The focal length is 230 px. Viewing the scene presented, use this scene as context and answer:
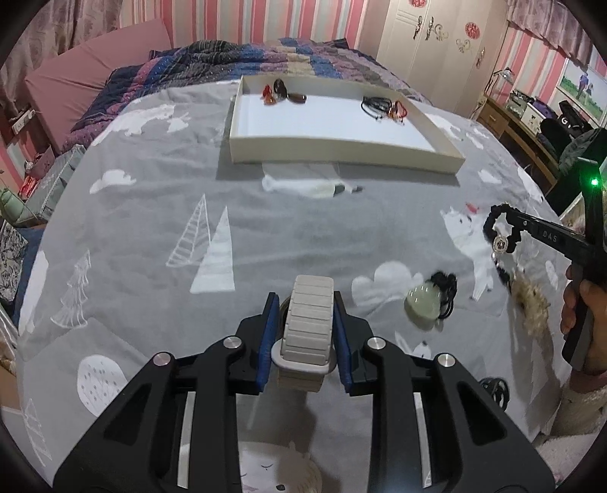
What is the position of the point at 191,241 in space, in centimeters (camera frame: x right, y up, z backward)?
(-9.4, 0.0, -18.3)

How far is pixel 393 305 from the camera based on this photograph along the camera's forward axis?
17.5 centimetres

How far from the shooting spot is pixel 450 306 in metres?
0.163

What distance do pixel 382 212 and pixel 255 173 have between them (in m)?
0.138

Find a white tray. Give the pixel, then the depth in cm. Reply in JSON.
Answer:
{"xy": [341, 150], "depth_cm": 24.7}

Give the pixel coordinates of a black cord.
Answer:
[447, 284]

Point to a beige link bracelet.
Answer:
(308,322)

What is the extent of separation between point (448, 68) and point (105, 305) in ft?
10.080

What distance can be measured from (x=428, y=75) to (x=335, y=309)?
2.855 meters

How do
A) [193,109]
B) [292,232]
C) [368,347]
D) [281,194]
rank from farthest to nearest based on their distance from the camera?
[193,109] > [281,194] > [292,232] > [368,347]

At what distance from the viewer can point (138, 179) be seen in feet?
0.700

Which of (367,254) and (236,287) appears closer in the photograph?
(236,287)

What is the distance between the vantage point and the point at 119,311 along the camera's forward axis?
138mm

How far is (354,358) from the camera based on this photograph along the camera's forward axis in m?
0.071

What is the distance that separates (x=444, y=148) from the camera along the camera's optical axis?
0.313 metres

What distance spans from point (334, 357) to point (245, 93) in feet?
1.418

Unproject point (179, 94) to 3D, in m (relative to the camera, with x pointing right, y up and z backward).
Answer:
(-0.242, 0.289, -0.345)

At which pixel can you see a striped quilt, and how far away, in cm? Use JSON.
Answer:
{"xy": [246, 57], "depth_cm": 114.5}

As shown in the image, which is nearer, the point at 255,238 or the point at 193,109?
the point at 255,238

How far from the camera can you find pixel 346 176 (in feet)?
0.828

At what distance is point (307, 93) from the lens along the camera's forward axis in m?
0.377
